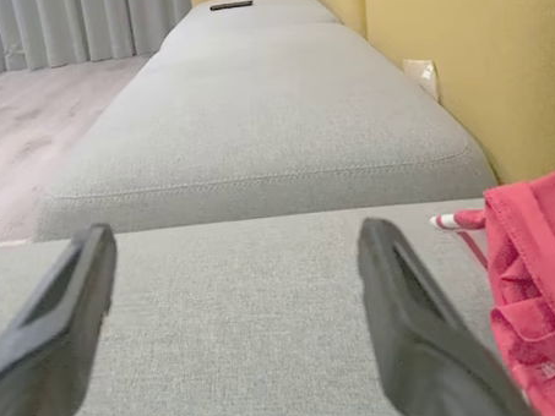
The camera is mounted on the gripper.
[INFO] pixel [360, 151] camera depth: 27.8 in
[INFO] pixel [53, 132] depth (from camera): 89.1 in
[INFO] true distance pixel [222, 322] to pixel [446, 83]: 27.7 in
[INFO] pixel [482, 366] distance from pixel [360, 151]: 25.1 in
